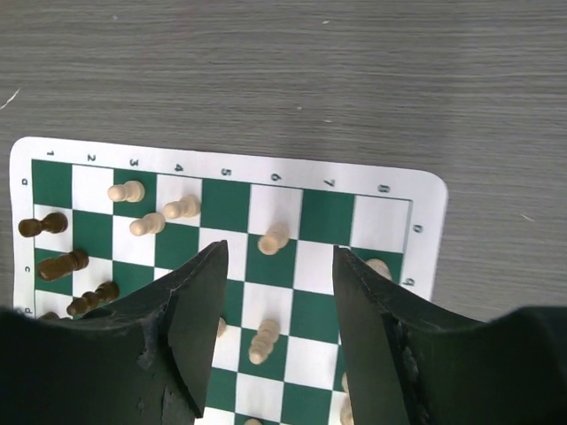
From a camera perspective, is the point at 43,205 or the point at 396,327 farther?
the point at 43,205

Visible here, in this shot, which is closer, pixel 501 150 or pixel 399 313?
pixel 399 313

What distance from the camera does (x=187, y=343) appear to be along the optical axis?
9.1cm

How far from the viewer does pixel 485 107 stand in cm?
21.8

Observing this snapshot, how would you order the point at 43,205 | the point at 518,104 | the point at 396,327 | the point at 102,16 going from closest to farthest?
the point at 396,327, the point at 518,104, the point at 102,16, the point at 43,205

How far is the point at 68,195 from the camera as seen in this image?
0.908ft

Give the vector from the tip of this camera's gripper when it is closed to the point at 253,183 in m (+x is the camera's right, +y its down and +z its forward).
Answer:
(-0.019, -0.038, 0.100)

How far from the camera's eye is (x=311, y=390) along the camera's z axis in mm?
262

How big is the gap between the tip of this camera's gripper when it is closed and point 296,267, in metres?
0.10

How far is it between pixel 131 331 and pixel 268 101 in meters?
0.21

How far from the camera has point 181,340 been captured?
0.280ft

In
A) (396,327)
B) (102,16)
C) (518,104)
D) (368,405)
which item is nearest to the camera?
(396,327)

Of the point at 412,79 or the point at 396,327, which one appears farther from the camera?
the point at 412,79

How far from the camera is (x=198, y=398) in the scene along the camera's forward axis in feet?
0.34

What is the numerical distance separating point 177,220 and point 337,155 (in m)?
0.13

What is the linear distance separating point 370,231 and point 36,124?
0.27 metres

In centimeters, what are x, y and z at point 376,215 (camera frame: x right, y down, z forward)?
(6.3, 0.2, 23.7)

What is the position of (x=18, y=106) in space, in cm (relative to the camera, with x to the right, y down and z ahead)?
(-21.5, -8.5, 27.7)

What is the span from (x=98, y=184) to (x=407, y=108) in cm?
23.6

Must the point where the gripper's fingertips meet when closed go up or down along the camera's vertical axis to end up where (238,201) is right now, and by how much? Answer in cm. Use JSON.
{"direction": "up", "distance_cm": 2.6}

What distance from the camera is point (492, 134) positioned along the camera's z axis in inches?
8.62

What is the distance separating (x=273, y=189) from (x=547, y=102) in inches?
7.12

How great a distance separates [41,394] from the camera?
0.137 ft

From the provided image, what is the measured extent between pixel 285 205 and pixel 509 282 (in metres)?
0.16

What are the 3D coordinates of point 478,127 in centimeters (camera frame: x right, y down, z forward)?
(12.4, -5.4, 22.0)

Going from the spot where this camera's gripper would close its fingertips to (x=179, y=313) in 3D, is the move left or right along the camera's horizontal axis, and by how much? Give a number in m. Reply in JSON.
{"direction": "left", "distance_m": 0.023}

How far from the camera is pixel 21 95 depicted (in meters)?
0.28
